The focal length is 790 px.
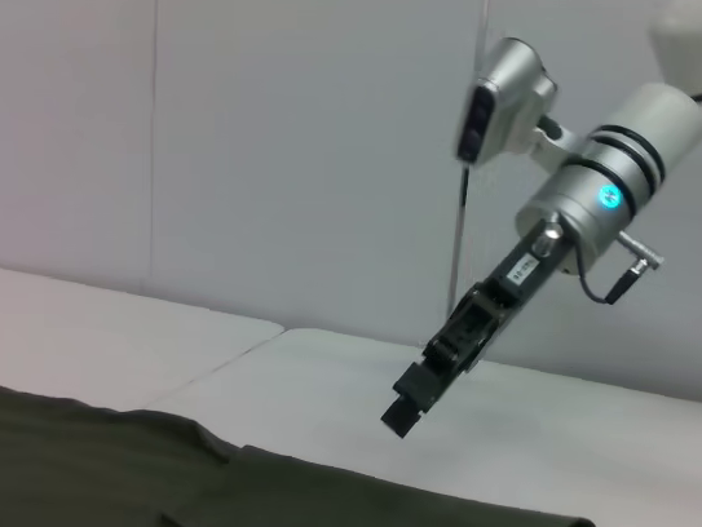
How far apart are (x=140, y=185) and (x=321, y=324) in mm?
277

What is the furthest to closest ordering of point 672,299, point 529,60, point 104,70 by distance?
point 104,70 > point 672,299 > point 529,60

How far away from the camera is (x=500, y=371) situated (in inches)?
31.30

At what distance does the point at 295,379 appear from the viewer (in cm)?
72.8

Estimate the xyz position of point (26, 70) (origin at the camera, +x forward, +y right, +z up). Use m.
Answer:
(0.966, -0.391, 0.233)

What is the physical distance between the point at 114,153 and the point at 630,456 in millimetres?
666

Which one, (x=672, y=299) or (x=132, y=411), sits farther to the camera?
(x=672, y=299)

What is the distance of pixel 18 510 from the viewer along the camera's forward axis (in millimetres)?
472

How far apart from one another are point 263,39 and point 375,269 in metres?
0.28

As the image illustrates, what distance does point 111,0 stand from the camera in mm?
912

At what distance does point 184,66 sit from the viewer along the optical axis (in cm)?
89.9

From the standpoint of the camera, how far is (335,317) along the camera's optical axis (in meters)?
0.89

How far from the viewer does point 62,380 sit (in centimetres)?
68.3

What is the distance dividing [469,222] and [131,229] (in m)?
0.42

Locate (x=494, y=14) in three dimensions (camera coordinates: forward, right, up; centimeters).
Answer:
(76.8, 14.0, 24.3)

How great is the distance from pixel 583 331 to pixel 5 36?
75.4 cm

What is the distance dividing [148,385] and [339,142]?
1.085ft

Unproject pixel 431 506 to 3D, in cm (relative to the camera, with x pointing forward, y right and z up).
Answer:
(49.8, 5.0, -15.4)

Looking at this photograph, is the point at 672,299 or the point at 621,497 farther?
the point at 672,299

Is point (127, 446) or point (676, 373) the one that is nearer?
point (127, 446)

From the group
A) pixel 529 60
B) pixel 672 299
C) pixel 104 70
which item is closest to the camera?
pixel 529 60

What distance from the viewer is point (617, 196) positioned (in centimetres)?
49.6

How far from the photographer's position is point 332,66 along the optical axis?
83.7 cm
